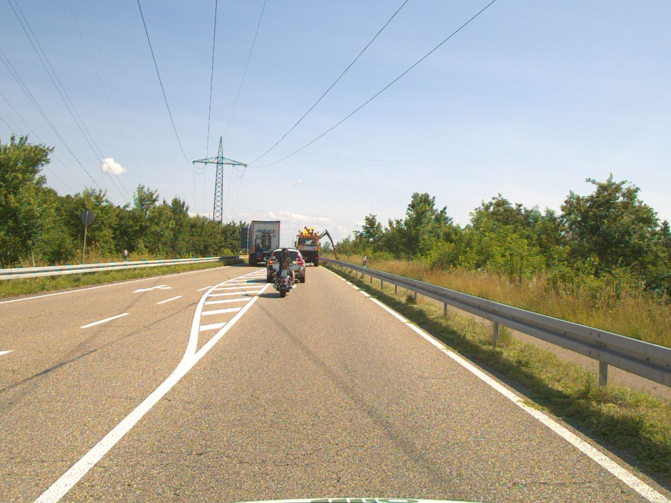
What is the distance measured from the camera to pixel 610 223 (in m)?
33.7

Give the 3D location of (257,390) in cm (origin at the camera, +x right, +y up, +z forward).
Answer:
(-86, -146, 745)

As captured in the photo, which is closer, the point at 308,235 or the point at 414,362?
the point at 414,362

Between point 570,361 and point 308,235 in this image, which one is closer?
point 570,361

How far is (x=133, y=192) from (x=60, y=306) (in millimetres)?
38856

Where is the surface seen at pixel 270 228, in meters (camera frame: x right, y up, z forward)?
(-5.94, 2.04, 61.96)

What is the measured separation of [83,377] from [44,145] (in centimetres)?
2577

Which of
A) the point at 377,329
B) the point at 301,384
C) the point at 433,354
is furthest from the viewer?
the point at 377,329

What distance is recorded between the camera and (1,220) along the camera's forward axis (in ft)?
102

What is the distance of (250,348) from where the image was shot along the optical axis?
423 inches

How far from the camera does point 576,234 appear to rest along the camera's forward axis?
37266mm

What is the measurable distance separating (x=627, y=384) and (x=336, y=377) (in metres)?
3.44

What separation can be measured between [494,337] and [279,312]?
6.86m

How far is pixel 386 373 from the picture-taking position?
8624 millimetres

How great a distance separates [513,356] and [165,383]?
4885 mm

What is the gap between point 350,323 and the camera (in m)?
14.4

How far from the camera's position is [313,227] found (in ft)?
227

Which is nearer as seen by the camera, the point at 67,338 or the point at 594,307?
the point at 67,338

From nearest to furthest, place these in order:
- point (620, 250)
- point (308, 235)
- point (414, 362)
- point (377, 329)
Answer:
point (414, 362) → point (377, 329) → point (620, 250) → point (308, 235)

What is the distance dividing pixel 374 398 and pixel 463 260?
25.8 meters

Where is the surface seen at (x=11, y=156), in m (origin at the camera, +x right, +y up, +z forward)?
(-14.20, 3.99, 29.52)

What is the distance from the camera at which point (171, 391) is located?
7.27 m

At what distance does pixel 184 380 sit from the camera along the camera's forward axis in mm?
7906
